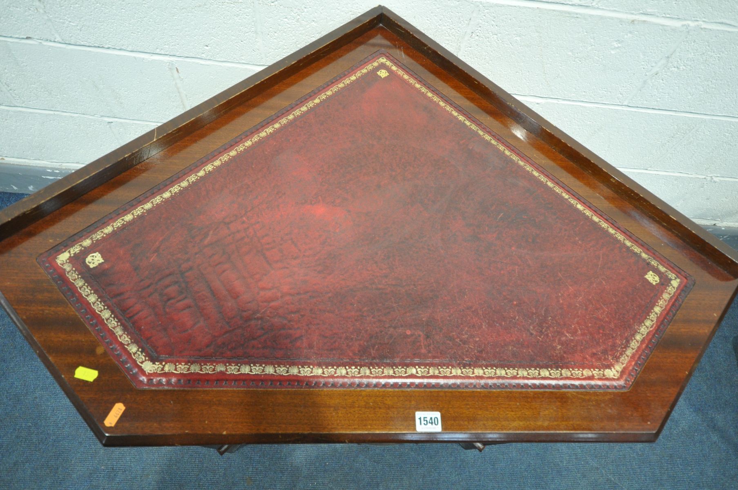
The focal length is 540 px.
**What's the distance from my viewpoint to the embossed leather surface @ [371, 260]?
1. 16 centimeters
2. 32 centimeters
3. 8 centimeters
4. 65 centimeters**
4

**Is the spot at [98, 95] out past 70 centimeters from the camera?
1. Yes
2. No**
1

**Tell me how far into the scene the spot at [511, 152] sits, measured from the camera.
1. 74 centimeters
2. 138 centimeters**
1

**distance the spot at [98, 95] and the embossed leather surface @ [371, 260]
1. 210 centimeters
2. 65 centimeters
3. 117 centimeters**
2

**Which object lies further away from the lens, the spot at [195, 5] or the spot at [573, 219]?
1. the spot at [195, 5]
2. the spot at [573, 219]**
1

